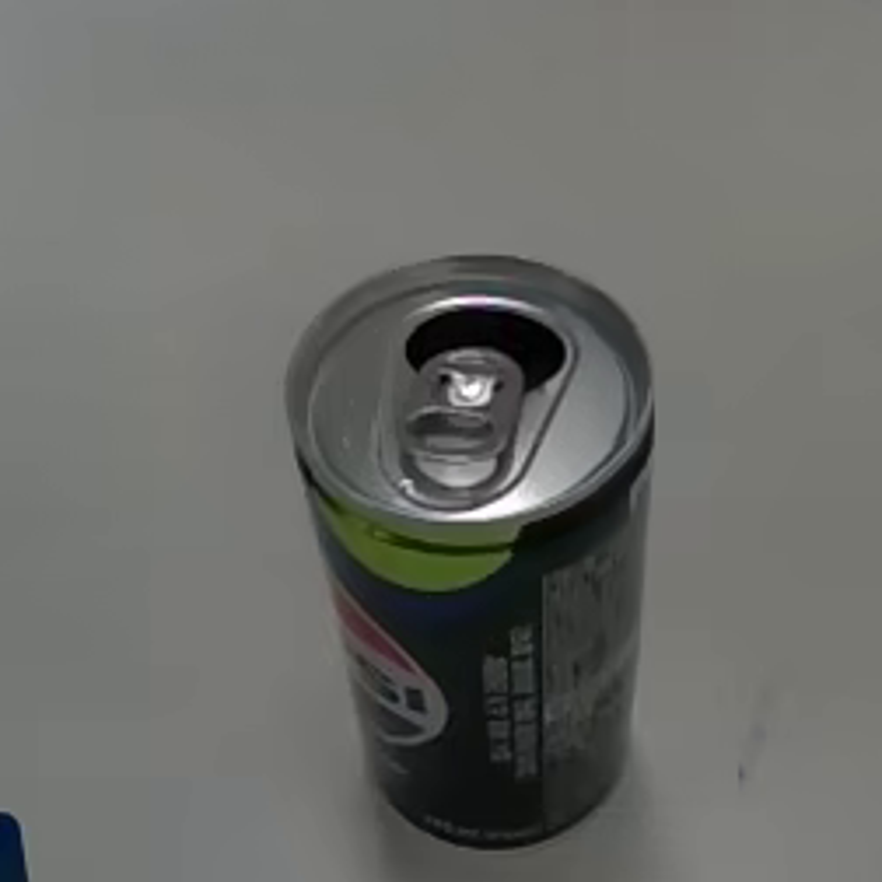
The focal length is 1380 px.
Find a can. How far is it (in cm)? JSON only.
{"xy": [474, 484], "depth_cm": 18.2}
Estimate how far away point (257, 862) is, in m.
0.249
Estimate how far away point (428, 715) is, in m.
0.217
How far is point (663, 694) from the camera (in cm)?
27.1
